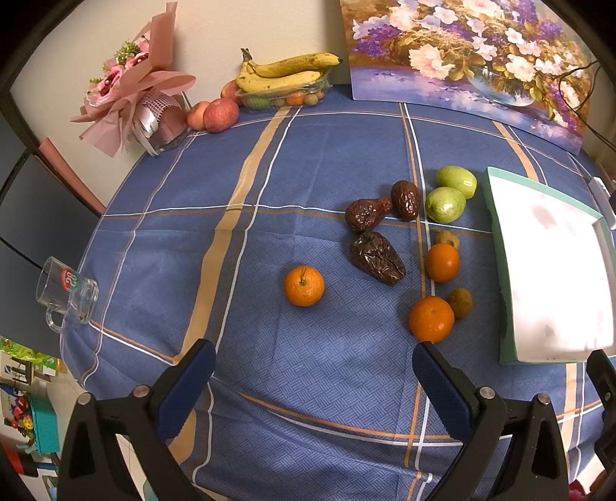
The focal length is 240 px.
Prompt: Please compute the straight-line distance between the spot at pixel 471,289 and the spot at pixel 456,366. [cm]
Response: In the real scene, the spot at pixel 471,289 and the spot at pixel 456,366 are separated by 7.5 centimetres, point to point.

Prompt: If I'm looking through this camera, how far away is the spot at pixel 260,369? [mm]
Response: The camera is separated from the spot at pixel 260,369 by 196 millimetres.

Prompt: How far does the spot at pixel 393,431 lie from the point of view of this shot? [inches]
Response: The camera is separated from the spot at pixel 393,431 by 6.0 inches.

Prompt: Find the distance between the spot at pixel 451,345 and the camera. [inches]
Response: The spot at pixel 451,345 appears at a camera distance of 6.8 inches.

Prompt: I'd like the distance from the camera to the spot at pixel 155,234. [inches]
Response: Seen from the camera, the spot at pixel 155,234 lies at a depth of 11.7 inches.

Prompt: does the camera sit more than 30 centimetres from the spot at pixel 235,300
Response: No.

